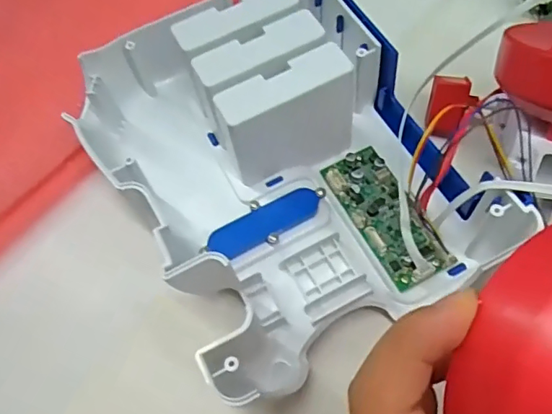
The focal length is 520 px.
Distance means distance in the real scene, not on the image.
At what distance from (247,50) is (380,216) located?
9.6 cm

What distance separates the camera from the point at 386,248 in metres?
0.232

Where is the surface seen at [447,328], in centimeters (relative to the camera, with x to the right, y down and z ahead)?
(4.3, 3.1, 13.0)

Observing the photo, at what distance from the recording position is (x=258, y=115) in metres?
0.208

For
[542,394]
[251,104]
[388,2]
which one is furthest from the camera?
[388,2]

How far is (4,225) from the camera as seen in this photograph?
0.838 ft

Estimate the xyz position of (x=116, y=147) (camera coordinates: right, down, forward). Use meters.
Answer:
(-0.081, -0.030, 0.263)

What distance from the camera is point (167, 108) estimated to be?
0.285 meters

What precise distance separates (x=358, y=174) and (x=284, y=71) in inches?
2.52

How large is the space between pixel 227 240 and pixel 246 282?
0.022 metres

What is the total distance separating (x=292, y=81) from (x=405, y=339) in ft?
0.403

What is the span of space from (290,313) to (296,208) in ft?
0.157

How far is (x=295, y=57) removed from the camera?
220 mm

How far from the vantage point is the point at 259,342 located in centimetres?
21.5

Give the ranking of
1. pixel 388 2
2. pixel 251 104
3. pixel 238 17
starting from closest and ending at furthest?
pixel 251 104
pixel 238 17
pixel 388 2

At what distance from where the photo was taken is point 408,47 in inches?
12.06

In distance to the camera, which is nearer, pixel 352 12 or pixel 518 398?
pixel 518 398

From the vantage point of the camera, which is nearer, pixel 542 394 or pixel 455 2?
pixel 542 394

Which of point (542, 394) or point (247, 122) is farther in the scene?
point (247, 122)

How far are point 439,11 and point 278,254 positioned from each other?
19.6 cm

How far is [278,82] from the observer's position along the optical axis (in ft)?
0.703

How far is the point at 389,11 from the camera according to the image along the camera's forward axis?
1.033 ft

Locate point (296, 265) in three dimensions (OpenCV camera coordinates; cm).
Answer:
(0.9, 2.5, 22.4)
